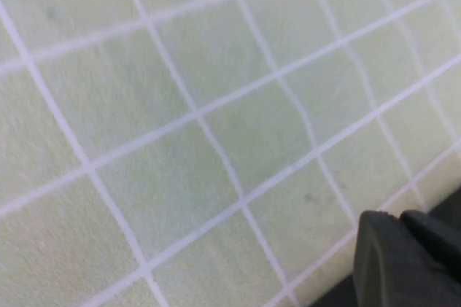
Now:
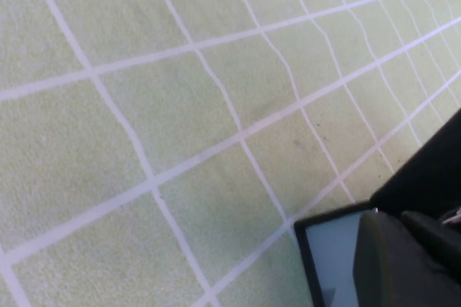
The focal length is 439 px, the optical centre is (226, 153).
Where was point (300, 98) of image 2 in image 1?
[318, 144]
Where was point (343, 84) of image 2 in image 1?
[376, 116]
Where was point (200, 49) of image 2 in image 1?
[204, 116]
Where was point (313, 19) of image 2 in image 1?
[346, 44]
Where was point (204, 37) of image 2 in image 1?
[211, 101]
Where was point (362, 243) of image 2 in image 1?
on the gripper
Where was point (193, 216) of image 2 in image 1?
[185, 295]
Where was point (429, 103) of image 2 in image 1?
out of view
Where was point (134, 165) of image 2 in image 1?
[126, 255]
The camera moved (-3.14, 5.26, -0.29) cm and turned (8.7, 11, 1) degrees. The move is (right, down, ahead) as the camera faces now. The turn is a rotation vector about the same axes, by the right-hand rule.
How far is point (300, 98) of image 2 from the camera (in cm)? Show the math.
Match in image 1: (318, 144)
Lens distortion: small
Corrected for the turn = (318, 144) rotated by (-8.7, -11, -1) degrees = (233, 210)
Shift in y = 210 − 98 = 112 px
Pixels from centre = 210 − 153 = 57 px
Depth = (focal length × move down − pixels from centre × move ahead) ÷ shift = (439 × 5.26 − 57 × (-0.29)) ÷ 112 = (2309.14 − (-16.53)) ÷ 112 = 2325.67 ÷ 112 = 20.8 cm
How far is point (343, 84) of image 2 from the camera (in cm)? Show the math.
Match in image 1: (376, 116)
Lens distortion: small
Corrected for the turn = (376, 116) rotated by (-8.7, -11, -1) degrees = (286, 181)
Shift in y = 181 − 84 = 97 px
Pixels from centre = 181 − 153 = 28 px
Depth = (focal length × move down − pixels from centre × move ahead) ÷ shift = (439 × 5.26 − 28 × (-0.29)) ÷ 97 = (2309.14 − (-8.12)) ÷ 97 = 2317.26 ÷ 97 = 23.9 cm
